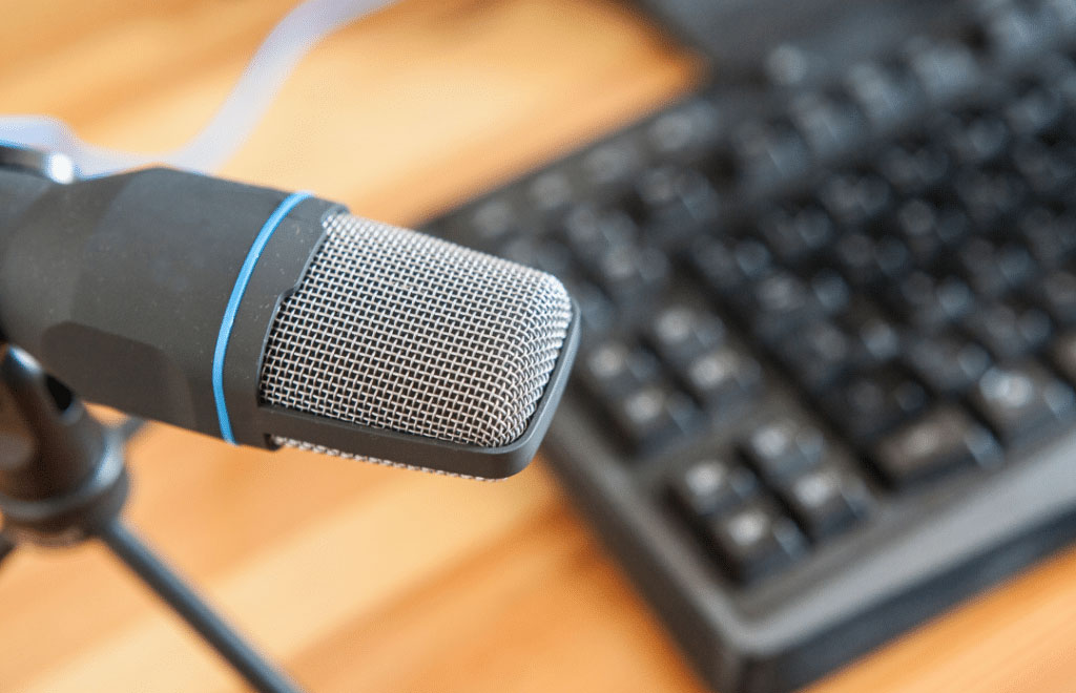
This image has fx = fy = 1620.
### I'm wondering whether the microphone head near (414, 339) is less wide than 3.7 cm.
no

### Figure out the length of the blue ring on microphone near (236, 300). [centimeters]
about 4 cm

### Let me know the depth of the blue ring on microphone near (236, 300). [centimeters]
about 28 cm

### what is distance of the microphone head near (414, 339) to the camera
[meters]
about 0.28 m

